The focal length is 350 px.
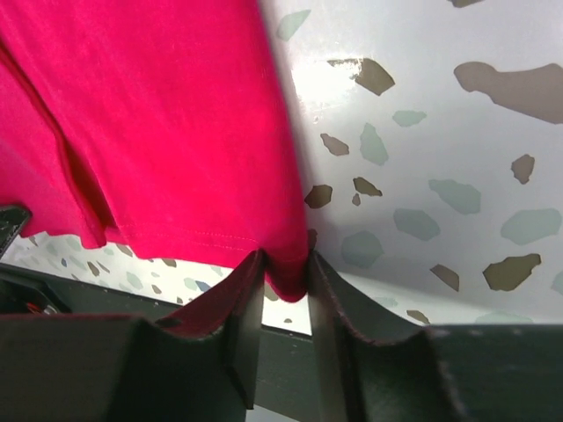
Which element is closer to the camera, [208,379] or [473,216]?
[208,379]

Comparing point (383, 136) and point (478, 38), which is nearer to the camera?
point (478, 38)

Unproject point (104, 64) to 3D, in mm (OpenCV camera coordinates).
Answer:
(-69, -57, 127)

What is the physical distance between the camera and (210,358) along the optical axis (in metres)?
0.052

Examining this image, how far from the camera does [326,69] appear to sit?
0.317 feet

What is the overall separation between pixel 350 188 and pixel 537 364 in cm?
9.1

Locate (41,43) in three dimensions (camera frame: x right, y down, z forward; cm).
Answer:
(-9.7, -6.8, 13.4)

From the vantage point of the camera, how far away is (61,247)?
0.283 metres

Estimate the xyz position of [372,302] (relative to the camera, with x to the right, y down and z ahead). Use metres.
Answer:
(0.021, 0.022, 0.088)

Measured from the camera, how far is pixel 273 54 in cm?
10.1

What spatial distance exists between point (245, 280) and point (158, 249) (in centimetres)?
9.5

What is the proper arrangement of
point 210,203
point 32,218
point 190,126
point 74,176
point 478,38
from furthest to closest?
1. point 32,218
2. point 74,176
3. point 210,203
4. point 190,126
5. point 478,38

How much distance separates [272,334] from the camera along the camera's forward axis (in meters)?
0.207

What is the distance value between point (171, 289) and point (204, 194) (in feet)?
0.390

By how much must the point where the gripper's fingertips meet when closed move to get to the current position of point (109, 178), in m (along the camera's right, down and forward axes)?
(-0.085, -0.037, 0.017)

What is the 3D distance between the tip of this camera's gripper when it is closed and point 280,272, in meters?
0.007

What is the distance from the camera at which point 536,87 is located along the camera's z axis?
78mm

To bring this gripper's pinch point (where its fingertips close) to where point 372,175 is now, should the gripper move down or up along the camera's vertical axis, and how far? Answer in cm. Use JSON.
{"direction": "up", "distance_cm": 3.1}

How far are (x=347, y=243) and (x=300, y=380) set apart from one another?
0.135m

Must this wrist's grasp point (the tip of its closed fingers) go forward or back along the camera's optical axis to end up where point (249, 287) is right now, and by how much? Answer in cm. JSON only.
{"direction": "back", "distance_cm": 4.9}

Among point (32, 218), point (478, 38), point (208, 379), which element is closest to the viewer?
point (208, 379)

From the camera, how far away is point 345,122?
0.104 meters

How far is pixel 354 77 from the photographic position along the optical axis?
0.311 ft

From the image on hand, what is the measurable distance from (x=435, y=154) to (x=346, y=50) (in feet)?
0.125

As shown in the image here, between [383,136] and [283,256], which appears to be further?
[283,256]

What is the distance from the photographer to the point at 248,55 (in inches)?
3.94

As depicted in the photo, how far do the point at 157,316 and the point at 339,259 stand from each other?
18.6 cm
